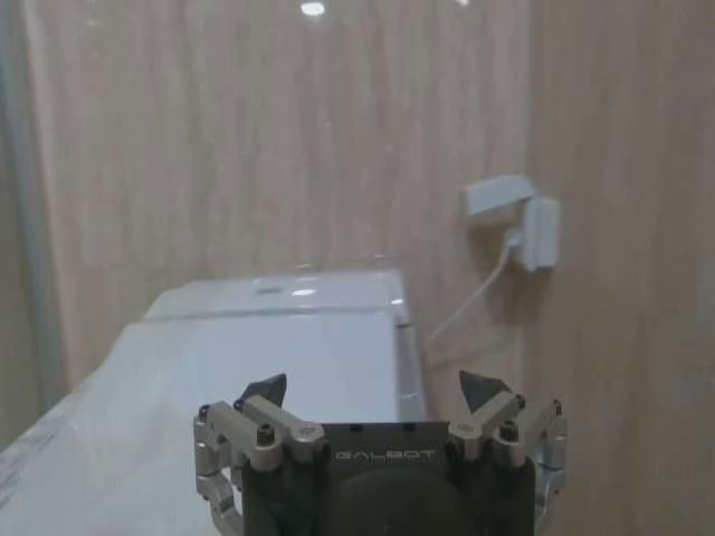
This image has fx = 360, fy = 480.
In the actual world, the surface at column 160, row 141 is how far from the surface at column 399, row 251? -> The distance from the surface at column 160, row 141 to the surface at column 399, row 251 is 0.523m.
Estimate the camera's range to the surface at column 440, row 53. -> The photo places the surface at column 440, row 53 at a depth of 0.714m.
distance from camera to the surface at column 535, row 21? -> From the viewpoint of this photo, the surface at column 535, row 21 is 0.670m away.
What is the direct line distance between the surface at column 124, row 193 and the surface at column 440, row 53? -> The segment joining the surface at column 124, row 193 and the surface at column 440, row 53 has a length of 0.684m.
